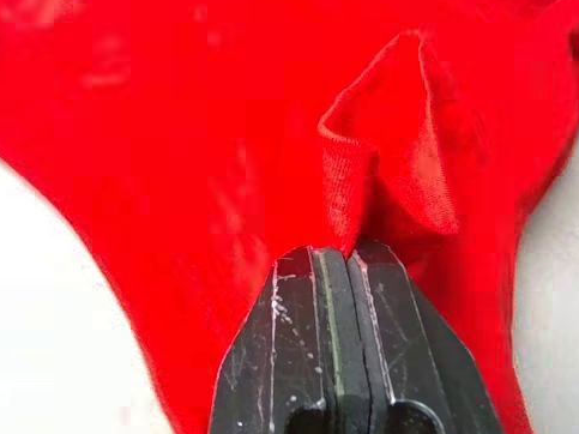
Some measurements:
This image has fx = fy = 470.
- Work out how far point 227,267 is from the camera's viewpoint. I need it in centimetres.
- 12.1 cm
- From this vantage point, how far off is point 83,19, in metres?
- 0.161 m
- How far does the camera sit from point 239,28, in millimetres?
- 189 mm
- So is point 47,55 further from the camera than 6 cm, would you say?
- yes
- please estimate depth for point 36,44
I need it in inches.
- 6.0 in
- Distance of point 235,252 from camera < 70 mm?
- no
